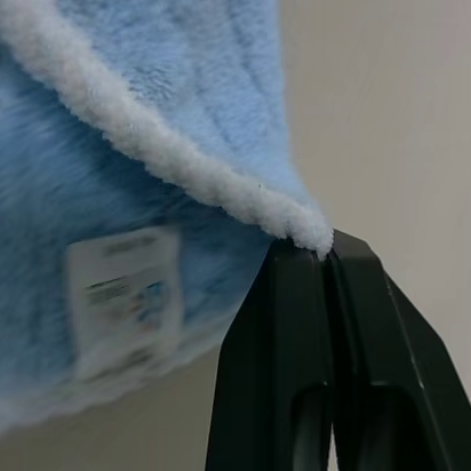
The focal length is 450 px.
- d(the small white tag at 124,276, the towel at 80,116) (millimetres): 30
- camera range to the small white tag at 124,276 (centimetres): 8.1
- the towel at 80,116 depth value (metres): 0.068
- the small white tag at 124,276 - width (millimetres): 21
